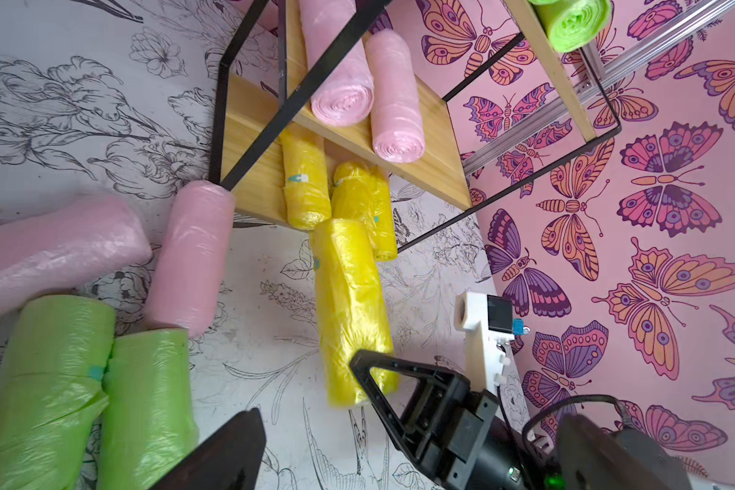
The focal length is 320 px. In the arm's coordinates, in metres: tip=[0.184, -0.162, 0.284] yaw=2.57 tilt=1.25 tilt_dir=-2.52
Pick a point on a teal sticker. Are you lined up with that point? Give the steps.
Teal sticker: at (298, 178)
Going straight down, the gripper lands at: (153, 466)
Error right in the image ~ 0.030 m
Error up in the image ~ 0.290 m
Image right, in the arm's axes = (cos(yaw), sin(yaw)) = (cos(2.57), sin(2.57)) = (-0.841, 0.541)
Image up, in the arm's axes = (-sin(yaw), cos(yaw)) = (-0.541, -0.841)
Move = error right * image right + error up * image up = 0.030 * (-0.841, 0.541) + 0.290 * (-0.541, -0.841) = (-0.182, -0.228) m
Goal = tip + move = (0.184, -0.162) + (-0.182, -0.228) = (0.002, -0.390) m
Distance to move = sqrt((-0.182)**2 + (-0.228)**2) = 0.292 m
Lined up (within 0.02 m)? 0.292 >= 0.02, so no
